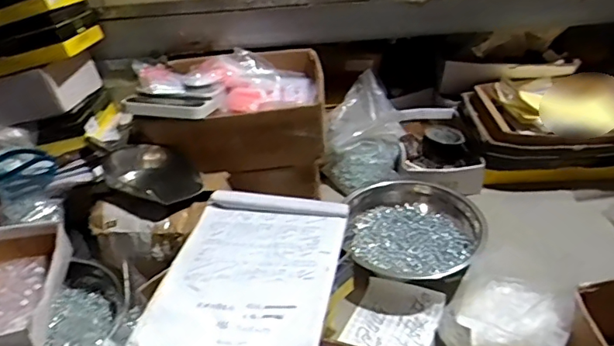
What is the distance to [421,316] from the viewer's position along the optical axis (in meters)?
0.824

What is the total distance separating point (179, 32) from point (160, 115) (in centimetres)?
26.9

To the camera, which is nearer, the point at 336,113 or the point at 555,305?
the point at 555,305

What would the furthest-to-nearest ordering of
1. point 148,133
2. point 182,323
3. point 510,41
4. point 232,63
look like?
point 510,41 → point 232,63 → point 148,133 → point 182,323

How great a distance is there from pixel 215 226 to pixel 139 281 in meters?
0.146

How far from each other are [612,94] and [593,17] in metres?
0.203

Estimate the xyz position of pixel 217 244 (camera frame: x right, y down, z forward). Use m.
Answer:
(-0.126, 0.101, 0.744)

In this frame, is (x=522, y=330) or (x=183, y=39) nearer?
(x=522, y=330)

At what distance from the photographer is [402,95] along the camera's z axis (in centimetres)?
125.9

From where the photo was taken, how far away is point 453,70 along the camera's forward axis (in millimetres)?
1242

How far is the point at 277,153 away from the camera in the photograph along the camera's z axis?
36.67 inches

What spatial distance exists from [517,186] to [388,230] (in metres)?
0.324

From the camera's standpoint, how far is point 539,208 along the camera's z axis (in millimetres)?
1026

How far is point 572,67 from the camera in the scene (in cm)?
122.4

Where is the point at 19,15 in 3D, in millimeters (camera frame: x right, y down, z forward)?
(-469, -257, 864)

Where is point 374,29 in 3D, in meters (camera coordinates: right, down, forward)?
(0.158, -0.338, 1.248)

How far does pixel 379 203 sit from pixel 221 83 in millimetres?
376

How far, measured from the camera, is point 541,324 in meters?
0.681

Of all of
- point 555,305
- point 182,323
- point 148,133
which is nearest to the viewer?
point 182,323

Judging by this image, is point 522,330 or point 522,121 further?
point 522,121

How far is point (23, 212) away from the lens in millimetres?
901

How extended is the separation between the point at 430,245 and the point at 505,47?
0.552 metres

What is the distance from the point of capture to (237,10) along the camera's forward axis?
1.051m
